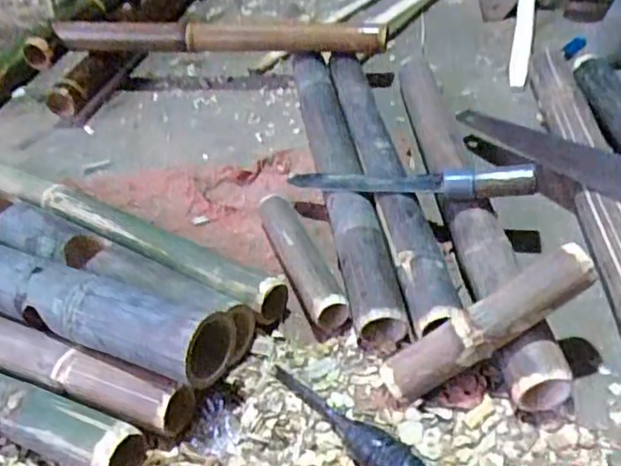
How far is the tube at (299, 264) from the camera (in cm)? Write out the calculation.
Endpoints: (267, 196), (338, 329)
True size ≈ 19.0 cm
Apparent size = √((338 - 267)² + (329 - 196)²) = 151 px
Focal length ≈ 620 px
Depth = focal length × true size / apparent size = 620 × 19.0 / 151 = 78.0 cm
